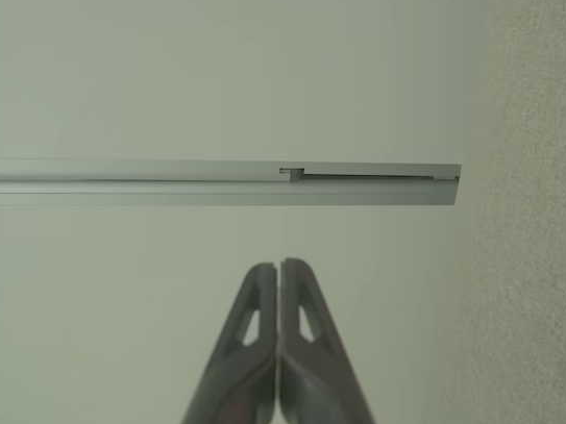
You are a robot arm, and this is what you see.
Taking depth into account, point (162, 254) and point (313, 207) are 24.8 centimetres apart.
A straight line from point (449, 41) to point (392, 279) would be 36.3 centimetres long.
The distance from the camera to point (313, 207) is 77.5 centimetres.
